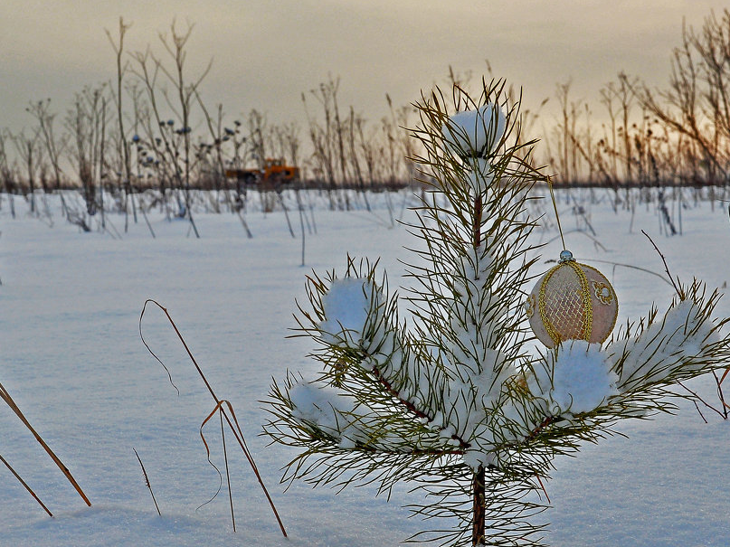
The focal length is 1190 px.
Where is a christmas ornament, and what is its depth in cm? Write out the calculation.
Location: (572, 304)
Opposite edges: (526, 312), (615, 297)
Size in pixels = √((615 − 526)² + (312 − 297)²) = 90 px
True size ≈ 7.2 cm
Distance from the camera = focal length × true size ÷ size in pixels = 1190 × 7.2 ÷ 90 = 95.2 cm
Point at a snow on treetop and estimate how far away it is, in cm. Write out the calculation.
Location: (475, 130)
Opposite edges: (448, 143), (505, 116)
Size in pixels = √((505 − 448)² + (143 − 116)²) = 63 px
True size ≈ 4.9 cm
Distance from the camera = focal length × true size ÷ size in pixels = 1190 × 4.9 ÷ 63 = 92.6 cm
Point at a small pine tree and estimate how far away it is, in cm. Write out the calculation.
Location: (475, 353)
Opposite edges: (413, 537), (518, 99)
Size in pixels = √((518 − 413)² + (537 − 99)²) = 450 px
True size ≈ 35.8 cm
Distance from the camera = focal length × true size ÷ size in pixels = 1190 × 35.8 ÷ 450 = 94.7 cm
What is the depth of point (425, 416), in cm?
93.7
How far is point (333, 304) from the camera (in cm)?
88.8
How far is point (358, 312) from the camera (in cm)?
88.7
